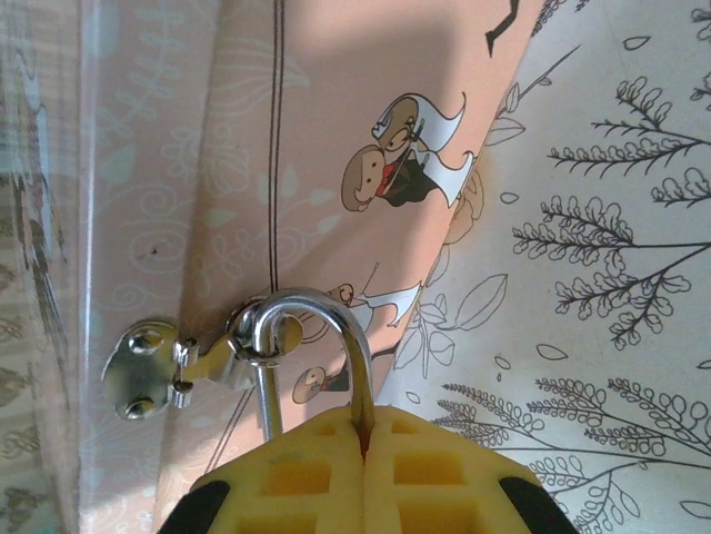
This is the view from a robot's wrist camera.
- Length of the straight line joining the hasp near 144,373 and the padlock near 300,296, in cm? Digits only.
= 3.0
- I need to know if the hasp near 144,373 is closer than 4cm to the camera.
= nope
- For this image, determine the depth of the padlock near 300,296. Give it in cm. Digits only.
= 8.0
